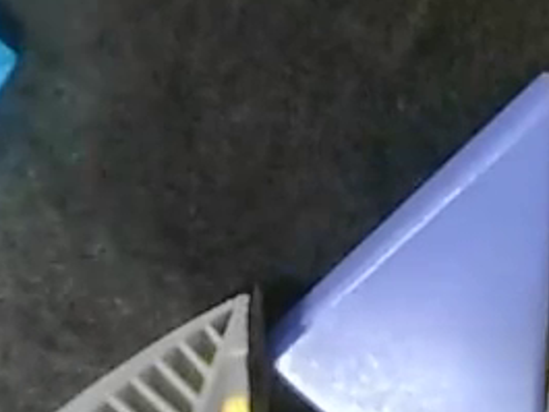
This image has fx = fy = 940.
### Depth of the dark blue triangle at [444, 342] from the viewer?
0.106 meters

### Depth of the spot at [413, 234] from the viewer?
0.102 meters

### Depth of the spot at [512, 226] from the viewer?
0.101 meters

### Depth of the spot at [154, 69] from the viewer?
0.108 meters

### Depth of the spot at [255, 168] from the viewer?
0.111 meters

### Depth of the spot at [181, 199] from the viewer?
0.113 meters

